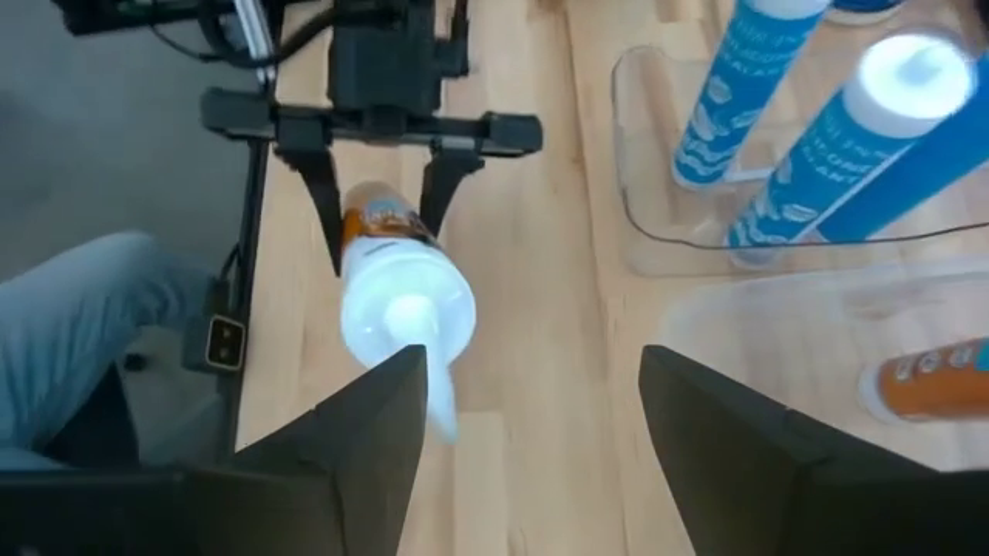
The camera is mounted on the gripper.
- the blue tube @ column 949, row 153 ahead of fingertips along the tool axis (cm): 20.0
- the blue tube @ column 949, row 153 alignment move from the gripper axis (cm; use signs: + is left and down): [-25.5, -2.3]
